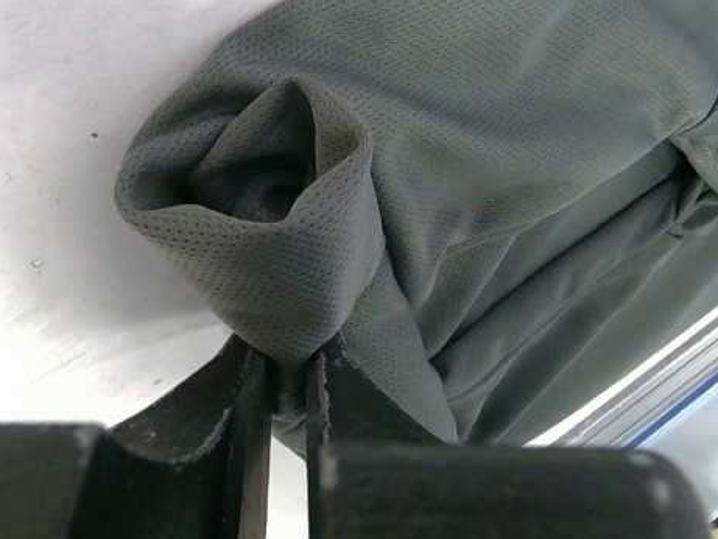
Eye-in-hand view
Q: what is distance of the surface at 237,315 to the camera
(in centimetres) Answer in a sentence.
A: In camera coordinates, the surface at 237,315 has a depth of 11.0 centimeters.
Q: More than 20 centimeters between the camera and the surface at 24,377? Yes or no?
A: No
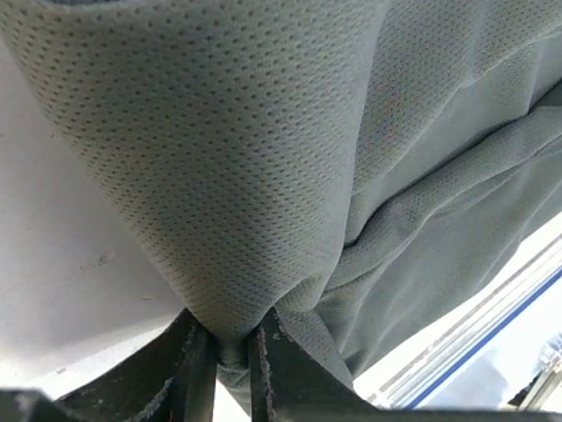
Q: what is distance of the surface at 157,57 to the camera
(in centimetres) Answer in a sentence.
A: In camera coordinates, the surface at 157,57 has a depth of 7.2 centimeters.
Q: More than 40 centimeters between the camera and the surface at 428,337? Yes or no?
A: No
